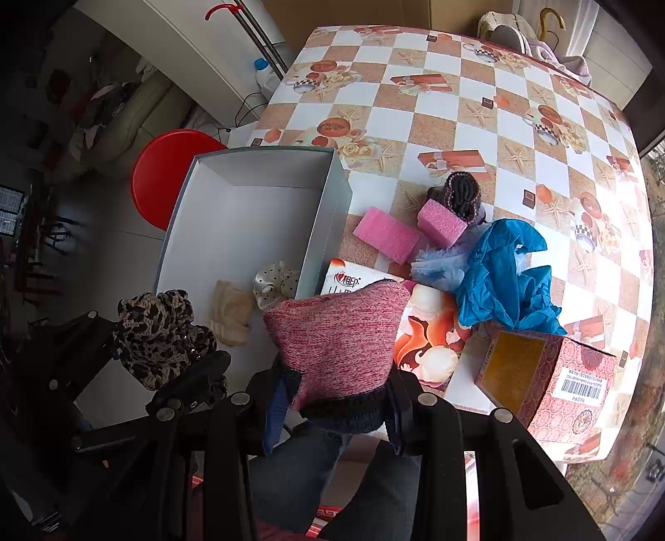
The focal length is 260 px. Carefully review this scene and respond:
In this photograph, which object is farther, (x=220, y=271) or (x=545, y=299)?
(x=220, y=271)

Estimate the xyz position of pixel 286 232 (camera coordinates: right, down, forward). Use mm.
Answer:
(-67, -71, 339)

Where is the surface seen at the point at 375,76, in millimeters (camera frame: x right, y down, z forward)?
(69, -361, 333)

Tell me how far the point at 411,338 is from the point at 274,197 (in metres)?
0.266

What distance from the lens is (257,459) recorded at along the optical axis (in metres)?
0.334

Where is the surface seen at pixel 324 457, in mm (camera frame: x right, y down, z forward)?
(-21, 333, 414)

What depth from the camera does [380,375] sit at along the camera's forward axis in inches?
3.32

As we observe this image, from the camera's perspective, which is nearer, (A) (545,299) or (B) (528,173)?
(A) (545,299)

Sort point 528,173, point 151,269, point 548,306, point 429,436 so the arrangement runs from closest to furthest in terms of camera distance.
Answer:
point 429,436, point 548,306, point 528,173, point 151,269

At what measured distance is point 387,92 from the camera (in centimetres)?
32.5

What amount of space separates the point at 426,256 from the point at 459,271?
0.132ft

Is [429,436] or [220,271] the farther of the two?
[220,271]

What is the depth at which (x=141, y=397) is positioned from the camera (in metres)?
1.135

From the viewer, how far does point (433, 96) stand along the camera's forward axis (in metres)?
0.305

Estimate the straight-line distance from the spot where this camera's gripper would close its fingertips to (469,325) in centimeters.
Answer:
13.3

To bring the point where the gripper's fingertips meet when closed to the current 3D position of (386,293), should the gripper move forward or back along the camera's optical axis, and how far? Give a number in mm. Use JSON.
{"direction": "back", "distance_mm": 29}

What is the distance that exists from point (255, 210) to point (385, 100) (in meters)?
0.271

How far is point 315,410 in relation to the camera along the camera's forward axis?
0.086 metres

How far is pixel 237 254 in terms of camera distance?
355 millimetres

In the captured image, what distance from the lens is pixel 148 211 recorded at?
22.65 inches

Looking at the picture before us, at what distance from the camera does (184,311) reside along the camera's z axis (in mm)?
133

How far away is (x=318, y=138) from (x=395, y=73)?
19.3cm

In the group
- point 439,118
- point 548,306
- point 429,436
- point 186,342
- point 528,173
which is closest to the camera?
point 429,436

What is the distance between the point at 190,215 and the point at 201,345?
247 mm

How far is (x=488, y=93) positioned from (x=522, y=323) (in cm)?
37.2

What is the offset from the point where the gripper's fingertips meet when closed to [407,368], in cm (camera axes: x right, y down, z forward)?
(6.8, 4.3, 9.8)

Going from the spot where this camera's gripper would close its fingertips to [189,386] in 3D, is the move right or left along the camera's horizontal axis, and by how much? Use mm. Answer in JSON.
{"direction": "left", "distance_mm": 76}
